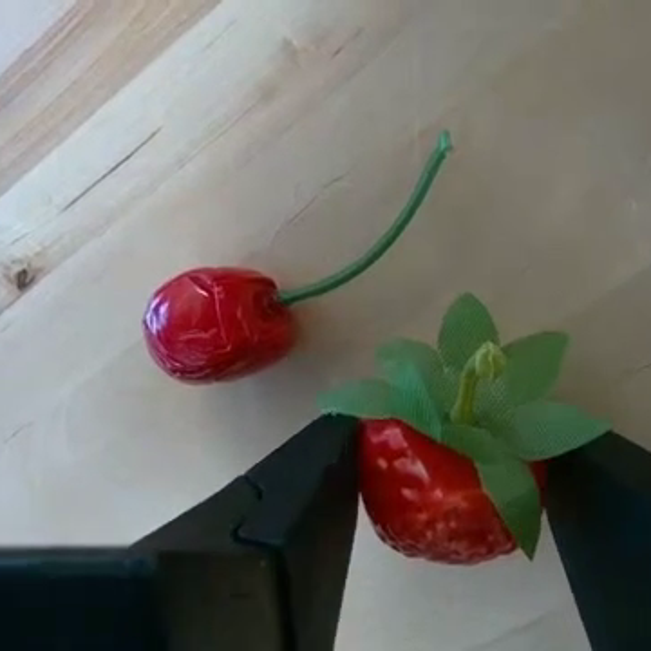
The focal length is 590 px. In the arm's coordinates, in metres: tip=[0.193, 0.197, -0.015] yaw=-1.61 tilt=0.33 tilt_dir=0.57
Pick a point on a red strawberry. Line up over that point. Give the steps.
Red strawberry: pixel (449, 474)
Spot straight below the gripper: (461, 433)
Error right in the picture ≈ 0.001 m
Error up in the picture ≈ 0.000 m
Picture right, in the arm's axes = (cos(yaw), sin(yaw)) = (cos(-1.61), sin(-1.61)) = (-0.039, -0.999)
Picture up, in the arm's axes = (-sin(yaw), cos(yaw)) = (0.999, -0.039)
Move = error right * picture right + error up * picture up = 0.001 * (-0.039, -0.999) + 0.000 * (0.999, -0.039) = (0.000, -0.001) m
New position = tip + move = (0.193, 0.197) + (0.000, -0.001) = (0.193, 0.196) m
Length of the move = sqrt(0.000^2 + (-0.001)^2) = 0.001 m
Lined up to begin with (within 0.02 m)? 0.001 < 0.02, so yes
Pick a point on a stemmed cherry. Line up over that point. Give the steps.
Stemmed cherry: pixel (217, 322)
Spot straight below the gripper: (461, 433)
Error right in the picture ≈ -0.039 m
Error up in the picture ≈ 0.021 m
Picture right, in the arm's axes = (cos(yaw), sin(yaw)) = (cos(-1.61), sin(-1.61)) = (-0.039, -0.999)
Picture up, in the arm's axes = (-sin(yaw), cos(yaw)) = (0.999, -0.039)
Move = error right * picture right + error up * picture up = -0.039 * (-0.039, -0.999) + 0.021 * (0.999, -0.039) = (0.023, 0.038) m
New position = tip + move = (0.193, 0.197) + (0.023, 0.038) = (0.216, 0.235) m
Length of the move = sqrt(0.023^2 + 0.038^2) = 0.044 m
Lined up to begin with (within 0.02 m)? 0.044 >= 0.02, so no
